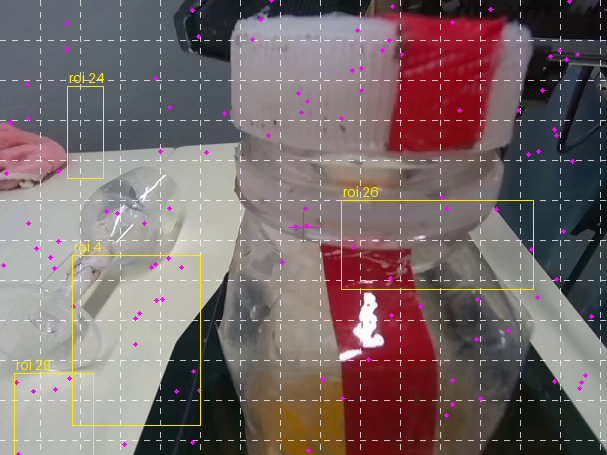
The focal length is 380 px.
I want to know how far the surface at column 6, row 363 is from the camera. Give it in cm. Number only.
23.9
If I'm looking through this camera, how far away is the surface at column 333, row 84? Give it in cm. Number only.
6.1
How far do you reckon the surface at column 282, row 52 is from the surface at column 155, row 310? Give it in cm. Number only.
25.6
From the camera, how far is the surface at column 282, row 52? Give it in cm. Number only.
6.1
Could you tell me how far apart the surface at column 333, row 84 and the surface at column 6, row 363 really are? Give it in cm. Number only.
28.6
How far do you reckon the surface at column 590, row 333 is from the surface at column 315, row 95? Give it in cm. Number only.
27.4
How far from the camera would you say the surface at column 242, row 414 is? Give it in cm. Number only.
6.4
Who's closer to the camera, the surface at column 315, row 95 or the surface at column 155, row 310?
surface at column 315, row 95
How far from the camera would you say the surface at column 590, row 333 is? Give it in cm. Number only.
24.2
